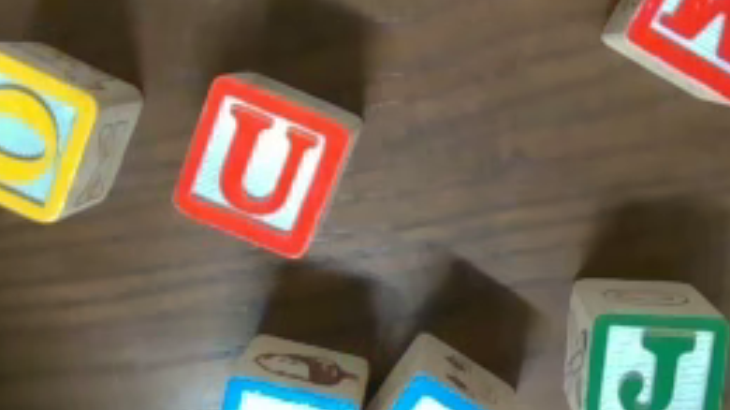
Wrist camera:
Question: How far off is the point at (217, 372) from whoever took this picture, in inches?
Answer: 9.2 inches

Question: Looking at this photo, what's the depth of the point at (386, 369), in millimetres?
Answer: 229 millimetres

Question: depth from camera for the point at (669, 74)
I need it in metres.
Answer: 0.189 metres

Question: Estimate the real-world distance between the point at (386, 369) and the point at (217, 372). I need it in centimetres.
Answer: 4.3 centimetres

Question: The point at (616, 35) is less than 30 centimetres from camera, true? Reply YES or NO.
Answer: YES

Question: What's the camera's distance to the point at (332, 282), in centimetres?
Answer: 22.7 centimetres

